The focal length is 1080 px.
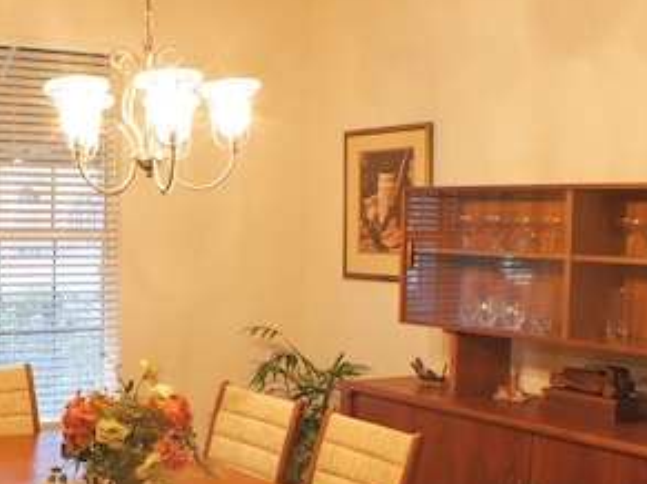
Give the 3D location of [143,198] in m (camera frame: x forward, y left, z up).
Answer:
(5.25, 0.88, 0.21)

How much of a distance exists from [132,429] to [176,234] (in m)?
2.64

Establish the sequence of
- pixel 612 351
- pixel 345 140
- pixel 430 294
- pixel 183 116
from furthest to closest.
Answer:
1. pixel 345 140
2. pixel 430 294
3. pixel 612 351
4. pixel 183 116

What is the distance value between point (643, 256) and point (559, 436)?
70 cm

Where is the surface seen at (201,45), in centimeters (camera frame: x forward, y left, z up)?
(542, 61, 98)

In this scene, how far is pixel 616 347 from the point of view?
387 centimetres

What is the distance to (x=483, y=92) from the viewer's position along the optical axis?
4.89 meters

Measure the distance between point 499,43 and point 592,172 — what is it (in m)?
0.75

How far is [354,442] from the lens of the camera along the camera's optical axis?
307 centimetres

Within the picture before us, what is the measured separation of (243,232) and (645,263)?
2321 millimetres

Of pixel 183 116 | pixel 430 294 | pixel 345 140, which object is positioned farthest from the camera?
pixel 345 140

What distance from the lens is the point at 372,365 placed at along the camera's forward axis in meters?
5.38

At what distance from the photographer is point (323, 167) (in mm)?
5731

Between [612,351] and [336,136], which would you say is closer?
[612,351]

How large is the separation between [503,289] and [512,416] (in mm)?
585

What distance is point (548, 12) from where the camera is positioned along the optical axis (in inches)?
182

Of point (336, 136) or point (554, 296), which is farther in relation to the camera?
point (336, 136)

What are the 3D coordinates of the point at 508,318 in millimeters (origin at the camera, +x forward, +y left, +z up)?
(4333, -714, -304)

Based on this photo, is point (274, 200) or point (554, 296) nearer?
point (554, 296)

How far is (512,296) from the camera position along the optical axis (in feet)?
14.3

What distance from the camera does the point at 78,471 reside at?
10.5ft

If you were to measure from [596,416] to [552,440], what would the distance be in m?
0.27

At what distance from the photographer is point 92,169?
5157mm
